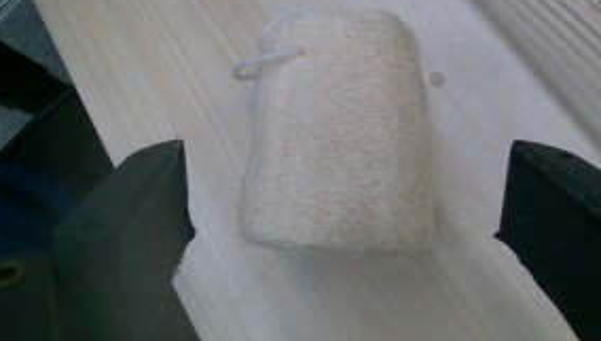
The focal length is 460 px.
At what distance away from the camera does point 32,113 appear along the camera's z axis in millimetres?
511

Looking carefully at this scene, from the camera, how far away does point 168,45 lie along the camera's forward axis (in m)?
0.234

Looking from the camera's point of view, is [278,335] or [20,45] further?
[20,45]

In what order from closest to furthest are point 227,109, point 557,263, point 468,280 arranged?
1. point 557,263
2. point 468,280
3. point 227,109

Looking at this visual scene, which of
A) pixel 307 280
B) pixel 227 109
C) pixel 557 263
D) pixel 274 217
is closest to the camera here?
pixel 557 263

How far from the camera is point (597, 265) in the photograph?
71 mm

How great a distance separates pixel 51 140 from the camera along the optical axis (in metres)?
0.452

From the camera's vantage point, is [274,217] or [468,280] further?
[468,280]

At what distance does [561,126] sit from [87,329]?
0.171 m

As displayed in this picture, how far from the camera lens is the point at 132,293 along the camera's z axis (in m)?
0.069

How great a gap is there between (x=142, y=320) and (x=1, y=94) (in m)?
0.486

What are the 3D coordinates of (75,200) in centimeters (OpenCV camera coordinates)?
(-15.5, 2.0, 31.9)

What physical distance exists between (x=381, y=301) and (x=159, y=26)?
0.569ft

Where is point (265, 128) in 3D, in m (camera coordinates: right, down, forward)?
(-0.011, -0.014, 0.145)

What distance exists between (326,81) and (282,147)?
0.080 ft

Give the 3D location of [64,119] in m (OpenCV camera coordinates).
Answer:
(-0.233, -0.050, 0.451)

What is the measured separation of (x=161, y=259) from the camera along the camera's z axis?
0.080m

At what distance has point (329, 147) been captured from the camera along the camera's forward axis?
0.447ft

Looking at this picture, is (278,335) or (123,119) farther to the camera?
(123,119)

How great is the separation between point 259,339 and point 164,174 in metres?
0.142

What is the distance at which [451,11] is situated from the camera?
188 millimetres

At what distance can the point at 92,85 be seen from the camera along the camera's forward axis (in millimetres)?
247

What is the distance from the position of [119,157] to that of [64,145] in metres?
0.243
